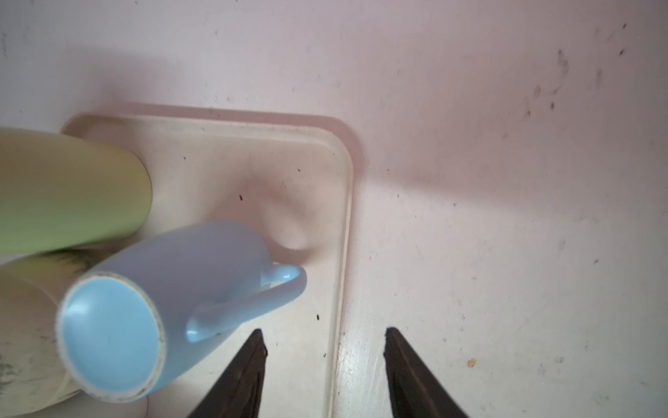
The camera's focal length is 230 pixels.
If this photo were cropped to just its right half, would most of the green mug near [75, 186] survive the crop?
no
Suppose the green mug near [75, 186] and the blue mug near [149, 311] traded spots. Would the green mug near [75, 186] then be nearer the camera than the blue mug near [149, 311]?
yes
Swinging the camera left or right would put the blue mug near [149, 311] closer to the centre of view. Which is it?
left
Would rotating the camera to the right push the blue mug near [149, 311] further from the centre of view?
yes
